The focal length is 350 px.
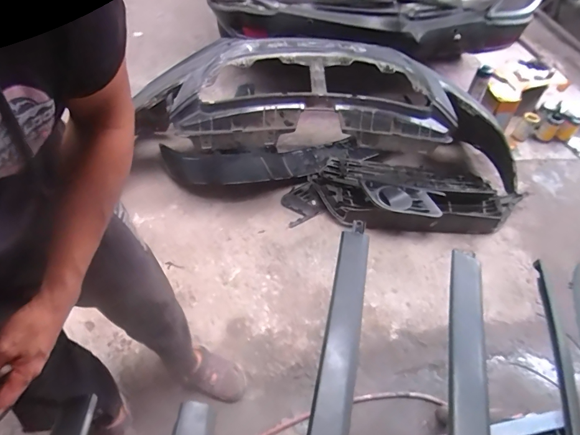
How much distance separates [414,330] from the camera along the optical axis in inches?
48.44

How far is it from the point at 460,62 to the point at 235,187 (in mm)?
1570

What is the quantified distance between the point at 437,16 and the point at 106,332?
70.08 inches

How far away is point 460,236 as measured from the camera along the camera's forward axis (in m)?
1.43

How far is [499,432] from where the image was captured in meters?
0.63

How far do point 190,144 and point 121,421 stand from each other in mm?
1054

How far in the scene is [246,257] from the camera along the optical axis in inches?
53.12

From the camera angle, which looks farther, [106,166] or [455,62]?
[455,62]

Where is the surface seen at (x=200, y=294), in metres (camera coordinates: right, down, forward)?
(-0.320, 0.276, 1.264)

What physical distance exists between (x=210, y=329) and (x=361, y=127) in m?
0.86

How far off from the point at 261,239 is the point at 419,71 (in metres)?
0.85

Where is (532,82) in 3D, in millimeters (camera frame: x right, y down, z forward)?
(1221, -679, 1788)

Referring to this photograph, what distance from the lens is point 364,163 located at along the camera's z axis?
60.68 inches

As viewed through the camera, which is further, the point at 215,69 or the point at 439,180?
the point at 439,180

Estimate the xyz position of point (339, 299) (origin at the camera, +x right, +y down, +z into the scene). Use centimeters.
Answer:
(11.0, 18.2, 78.8)

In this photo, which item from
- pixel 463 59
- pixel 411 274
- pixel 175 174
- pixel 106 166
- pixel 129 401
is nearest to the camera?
pixel 106 166

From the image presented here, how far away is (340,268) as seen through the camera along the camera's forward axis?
834 mm

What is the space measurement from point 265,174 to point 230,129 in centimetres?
34.8

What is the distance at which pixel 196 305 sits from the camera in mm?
1239

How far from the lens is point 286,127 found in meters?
1.20

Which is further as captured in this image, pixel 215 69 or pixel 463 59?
pixel 463 59

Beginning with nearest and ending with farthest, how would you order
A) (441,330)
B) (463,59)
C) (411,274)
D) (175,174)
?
1. (441,330)
2. (411,274)
3. (175,174)
4. (463,59)

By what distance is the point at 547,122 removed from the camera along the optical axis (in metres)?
1.71
